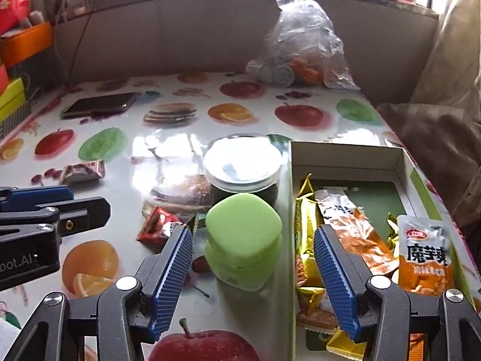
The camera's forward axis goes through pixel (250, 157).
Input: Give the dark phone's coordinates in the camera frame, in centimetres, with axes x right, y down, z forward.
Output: (-26.6, -11.8, 47.1)
